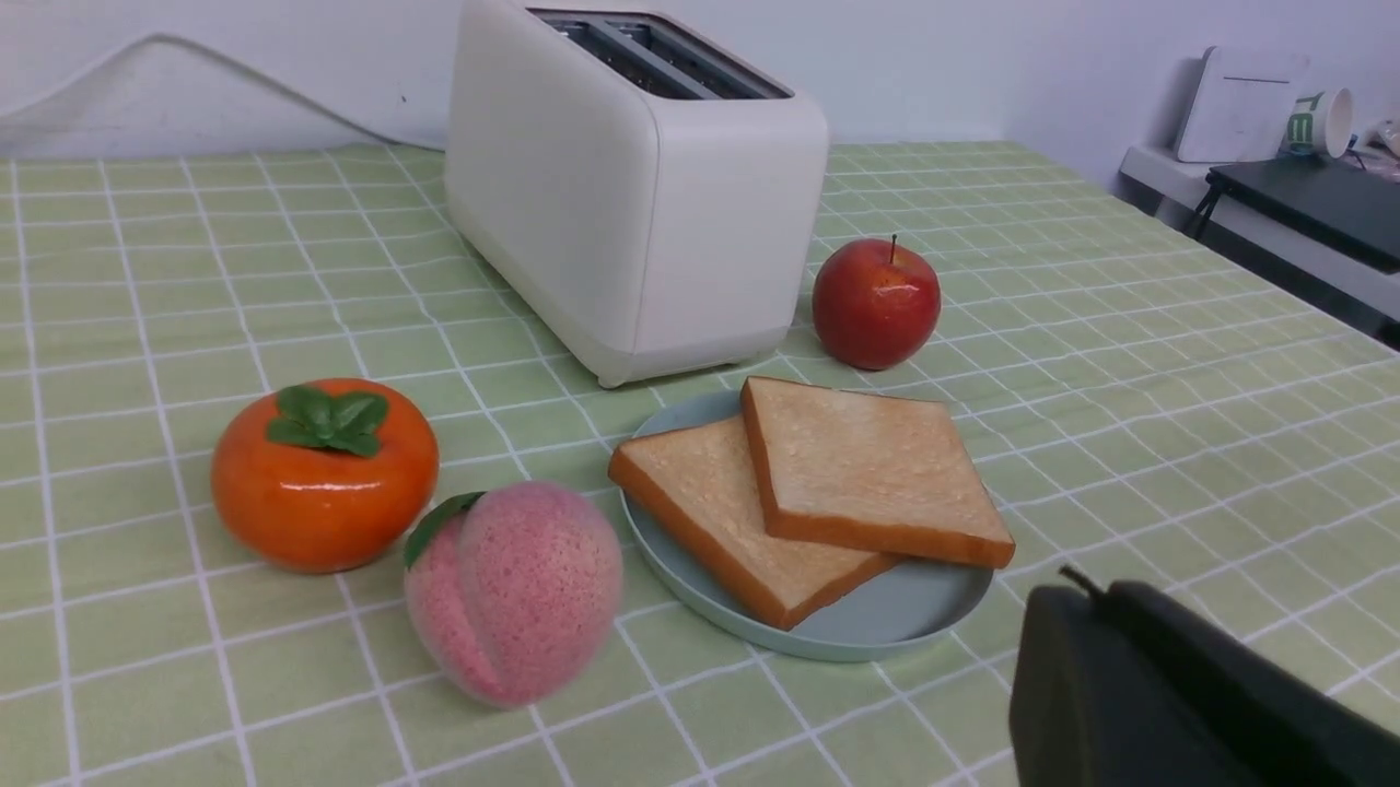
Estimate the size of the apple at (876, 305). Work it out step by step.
Real size ≈ 8.1 cm
Edges: (870, 239), (883, 368)
Size in pixels = √((883 - 870)² + (368 - 239)²) = 130 px
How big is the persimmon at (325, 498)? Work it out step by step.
Real size ≈ 8.1 cm
Edges: (325, 379), (325, 573)
Size in pixels = 573 - 379 = 194 px
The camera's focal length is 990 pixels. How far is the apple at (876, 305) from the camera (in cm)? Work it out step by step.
Distance from the camera = focal length · real size / size in pixels = 990 · 8.1 / 130 = 61.7 cm
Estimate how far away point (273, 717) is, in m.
0.346
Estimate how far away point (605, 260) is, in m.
0.495
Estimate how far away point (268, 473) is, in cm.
36.9
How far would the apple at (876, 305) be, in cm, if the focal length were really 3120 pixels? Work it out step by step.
Distance from the camera = focal length · real size / size in pixels = 3120 · 8.1 / 130 = 194.4 cm
